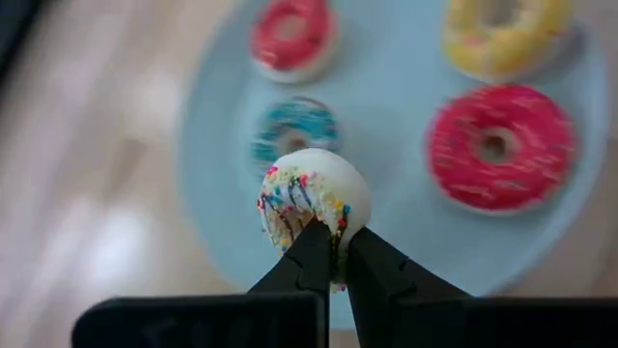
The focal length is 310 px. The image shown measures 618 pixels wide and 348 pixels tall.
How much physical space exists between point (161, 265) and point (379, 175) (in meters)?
0.148

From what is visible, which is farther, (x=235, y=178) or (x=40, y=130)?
(x=40, y=130)

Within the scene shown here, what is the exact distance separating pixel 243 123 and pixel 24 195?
22.7 centimetres

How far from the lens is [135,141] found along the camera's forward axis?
22.8cm

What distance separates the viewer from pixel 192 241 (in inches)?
7.58

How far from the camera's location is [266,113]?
0.607ft

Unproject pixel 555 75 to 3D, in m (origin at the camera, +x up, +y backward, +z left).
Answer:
(0.045, -0.135, -0.106)

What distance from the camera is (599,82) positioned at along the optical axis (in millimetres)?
128

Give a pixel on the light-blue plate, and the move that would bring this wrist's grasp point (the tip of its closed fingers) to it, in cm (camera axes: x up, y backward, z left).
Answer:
[406,232], offset (-0.5, -3.3, -3.3)

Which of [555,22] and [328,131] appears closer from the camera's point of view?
[555,22]

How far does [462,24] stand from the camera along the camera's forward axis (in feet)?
0.433

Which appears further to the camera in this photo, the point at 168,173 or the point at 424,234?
the point at 168,173

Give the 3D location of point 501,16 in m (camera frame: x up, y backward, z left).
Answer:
(0.065, -0.124, -0.076)

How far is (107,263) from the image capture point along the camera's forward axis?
216 mm

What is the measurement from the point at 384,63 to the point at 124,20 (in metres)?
0.232

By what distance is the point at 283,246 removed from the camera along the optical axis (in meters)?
0.117

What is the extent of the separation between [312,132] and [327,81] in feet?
0.119

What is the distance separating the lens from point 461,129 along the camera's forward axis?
0.128 m
